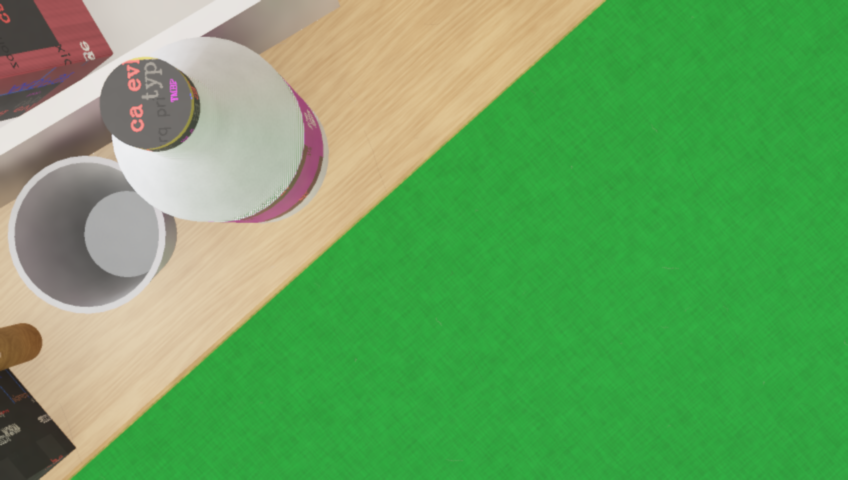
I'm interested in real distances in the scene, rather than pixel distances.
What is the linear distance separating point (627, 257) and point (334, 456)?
17.46 inches

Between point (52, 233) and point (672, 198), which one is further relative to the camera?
point (672, 198)

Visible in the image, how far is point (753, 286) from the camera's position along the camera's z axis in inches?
65.38

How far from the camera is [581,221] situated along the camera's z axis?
1.660 meters

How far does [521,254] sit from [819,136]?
1.315ft

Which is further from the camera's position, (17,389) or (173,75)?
(17,389)

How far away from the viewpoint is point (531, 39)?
0.731 metres

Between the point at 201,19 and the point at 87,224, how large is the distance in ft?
0.559

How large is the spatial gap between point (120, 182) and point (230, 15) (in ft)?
0.438

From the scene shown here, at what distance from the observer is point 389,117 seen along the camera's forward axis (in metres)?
0.732

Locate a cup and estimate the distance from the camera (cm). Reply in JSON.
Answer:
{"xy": [87, 236], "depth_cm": 72.8}

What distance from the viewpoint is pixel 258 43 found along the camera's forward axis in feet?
2.301

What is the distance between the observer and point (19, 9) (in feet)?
2.152

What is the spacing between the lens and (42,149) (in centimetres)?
65.1

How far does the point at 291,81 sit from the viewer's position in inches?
28.80

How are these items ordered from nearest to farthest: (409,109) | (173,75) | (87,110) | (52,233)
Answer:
(173,75), (87,110), (52,233), (409,109)

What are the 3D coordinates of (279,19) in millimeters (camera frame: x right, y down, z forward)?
(-73, -112, 674)

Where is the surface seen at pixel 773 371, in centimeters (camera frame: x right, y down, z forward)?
(43.8, 16.5, 166.2)
